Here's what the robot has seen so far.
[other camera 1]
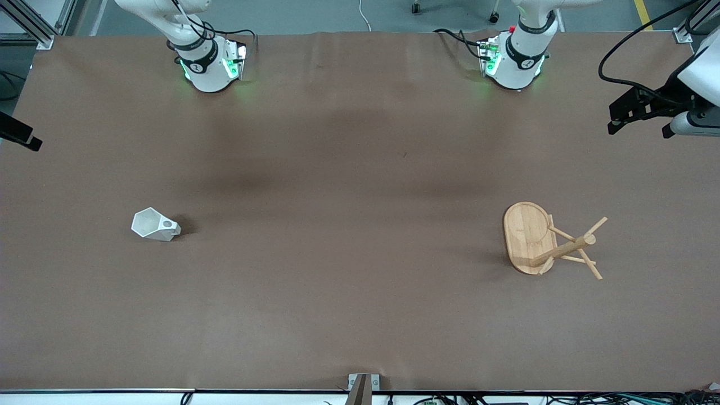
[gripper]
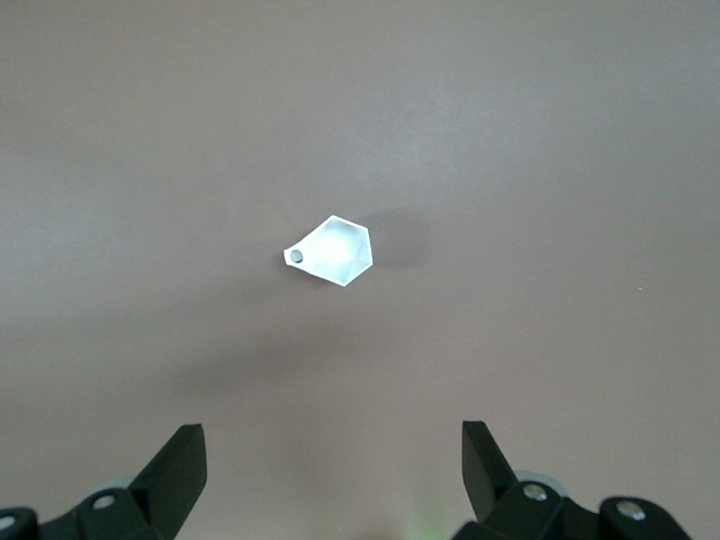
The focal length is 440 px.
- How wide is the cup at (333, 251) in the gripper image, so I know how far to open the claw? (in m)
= 0.101
